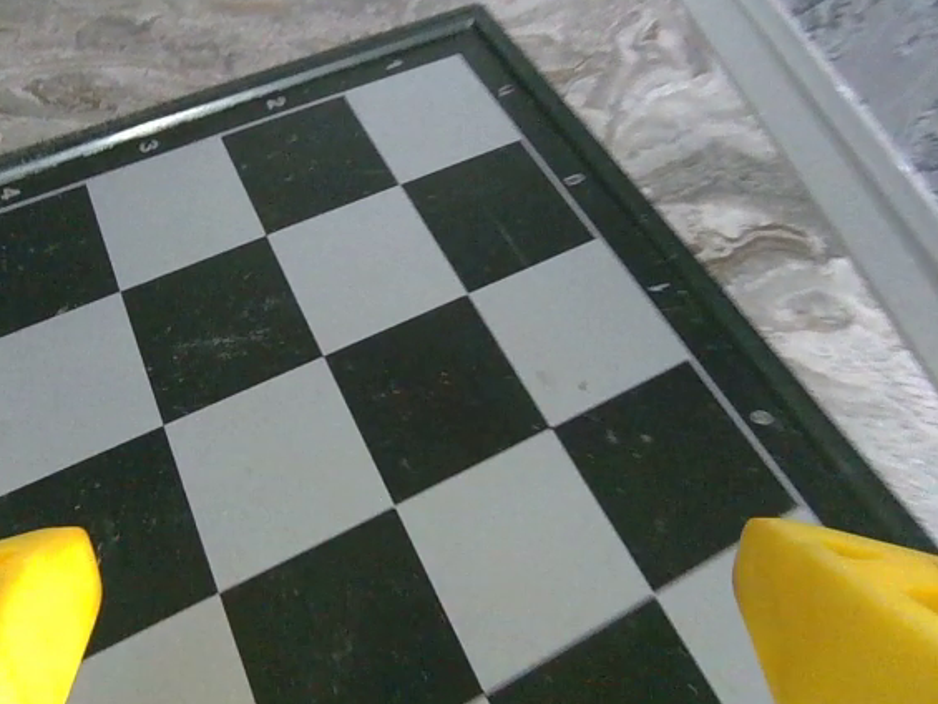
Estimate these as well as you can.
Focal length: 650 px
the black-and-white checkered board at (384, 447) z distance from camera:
5.7 in
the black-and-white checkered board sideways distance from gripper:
0.3 in left
